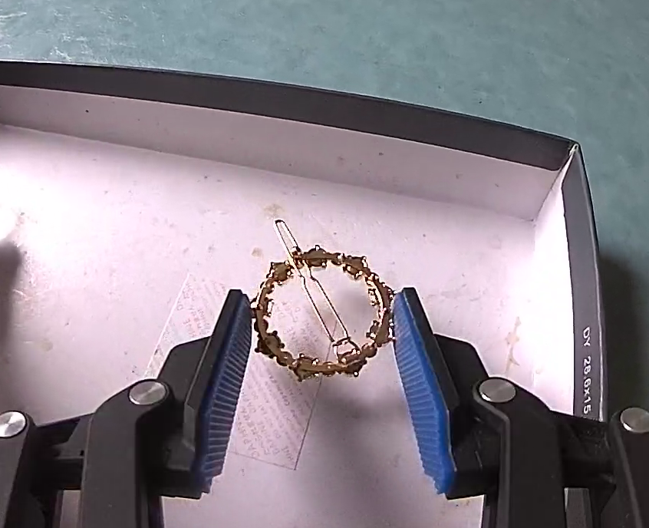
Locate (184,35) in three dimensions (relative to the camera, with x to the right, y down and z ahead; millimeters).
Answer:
(-77, -122, 227)

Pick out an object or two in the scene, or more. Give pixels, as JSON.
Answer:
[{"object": "gold ornamental ring-shaped hair clip", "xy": [324, 316]}]

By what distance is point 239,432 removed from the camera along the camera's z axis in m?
0.126

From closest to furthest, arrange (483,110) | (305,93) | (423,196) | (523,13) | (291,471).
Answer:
(291,471)
(305,93)
(423,196)
(483,110)
(523,13)

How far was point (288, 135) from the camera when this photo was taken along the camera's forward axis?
6.20 inches

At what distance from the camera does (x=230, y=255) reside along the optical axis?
0.511 ft

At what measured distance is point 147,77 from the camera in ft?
0.487

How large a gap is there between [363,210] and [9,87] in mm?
164

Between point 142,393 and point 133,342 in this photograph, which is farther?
point 133,342

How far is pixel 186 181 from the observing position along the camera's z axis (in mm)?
171

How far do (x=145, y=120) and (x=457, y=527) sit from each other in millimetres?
174

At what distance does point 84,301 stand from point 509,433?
0.440 ft

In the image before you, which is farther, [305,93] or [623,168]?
[623,168]

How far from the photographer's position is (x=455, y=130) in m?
0.141

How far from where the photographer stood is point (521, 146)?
0.139m

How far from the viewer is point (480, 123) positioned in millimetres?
136

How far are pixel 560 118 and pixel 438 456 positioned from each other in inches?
7.37

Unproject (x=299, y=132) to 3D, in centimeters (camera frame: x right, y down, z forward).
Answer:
(-0.8, -4.4, 15.6)
